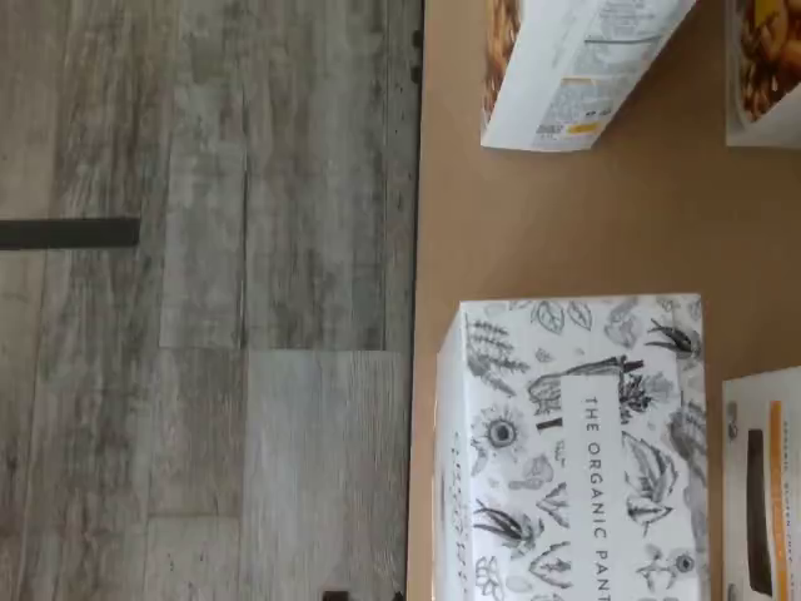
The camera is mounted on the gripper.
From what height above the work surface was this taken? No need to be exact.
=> The camera is 38 cm above the work surface.
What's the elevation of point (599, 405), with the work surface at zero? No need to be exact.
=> Measured up from the work surface, point (599, 405) is at 18 cm.
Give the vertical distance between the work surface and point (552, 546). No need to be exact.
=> Point (552, 546) is 19 cm above the work surface.
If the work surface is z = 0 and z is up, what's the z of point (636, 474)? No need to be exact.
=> Point (636, 474) is 19 cm above the work surface.
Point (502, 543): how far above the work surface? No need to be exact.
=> Relative to the work surface, the height of point (502, 543) is 18 cm.
